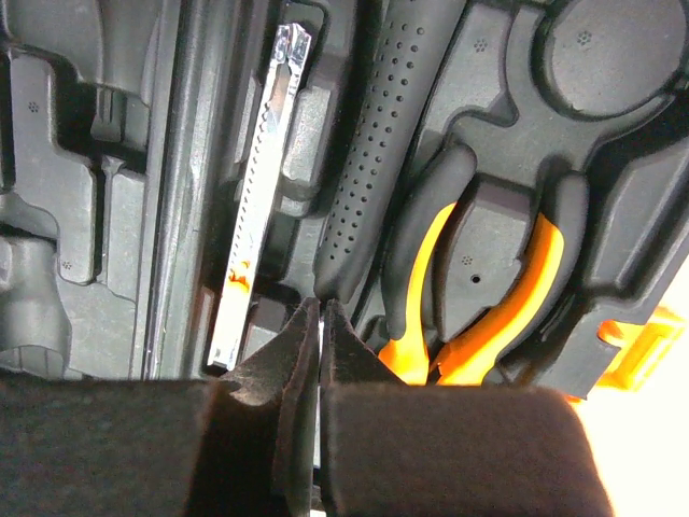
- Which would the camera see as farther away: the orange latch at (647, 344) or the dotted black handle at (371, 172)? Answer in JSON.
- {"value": "orange latch"}
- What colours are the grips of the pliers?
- Black and orange
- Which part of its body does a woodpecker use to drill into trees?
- A woodpecker uses its strong beak to drill into trees.
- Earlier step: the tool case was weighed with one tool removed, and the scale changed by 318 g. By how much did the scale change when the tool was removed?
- 318 g
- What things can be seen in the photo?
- A moulded tool case holding pliers, a dotted handle and a thin metallic strip, with gripper jaws in front.
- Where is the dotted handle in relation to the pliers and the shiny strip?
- The dotted handle lies between the shiny strip and the pliers.
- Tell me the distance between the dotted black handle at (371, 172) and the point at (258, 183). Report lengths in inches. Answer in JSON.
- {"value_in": 1.4}
